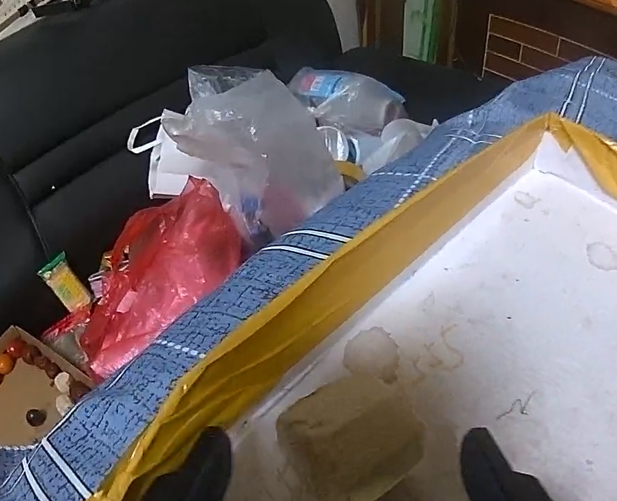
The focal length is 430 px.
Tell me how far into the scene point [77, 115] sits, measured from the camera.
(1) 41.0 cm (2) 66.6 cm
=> 2
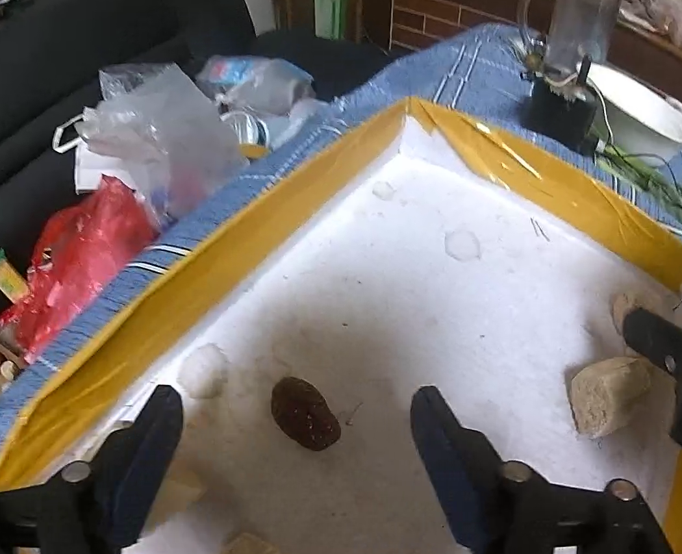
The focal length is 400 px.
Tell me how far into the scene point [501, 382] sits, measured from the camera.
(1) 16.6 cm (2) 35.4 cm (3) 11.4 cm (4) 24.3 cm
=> 1
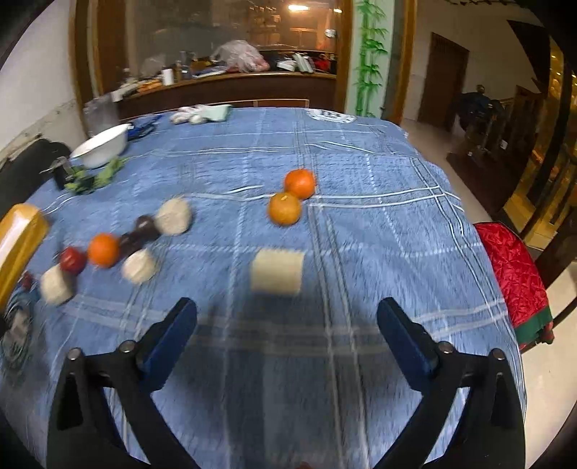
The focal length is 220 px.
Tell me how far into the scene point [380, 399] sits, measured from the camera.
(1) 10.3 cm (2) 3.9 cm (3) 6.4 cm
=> 1
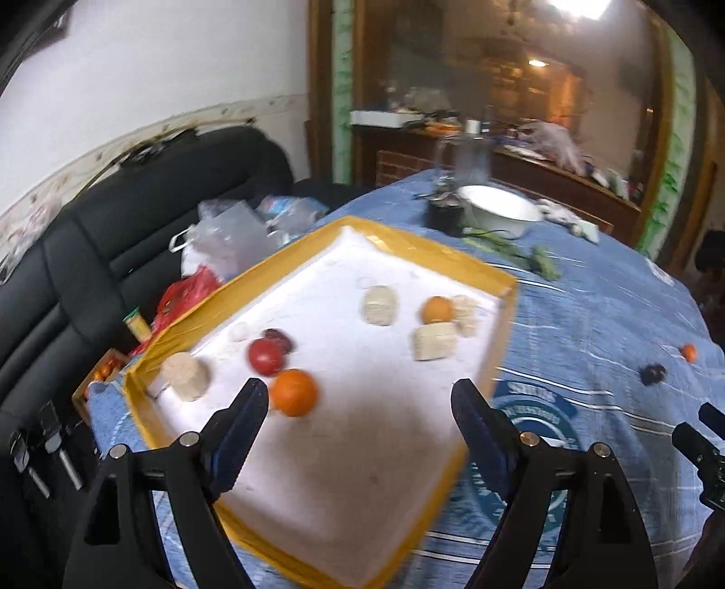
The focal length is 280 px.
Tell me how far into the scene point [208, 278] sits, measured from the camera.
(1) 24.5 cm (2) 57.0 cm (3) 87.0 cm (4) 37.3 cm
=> 2
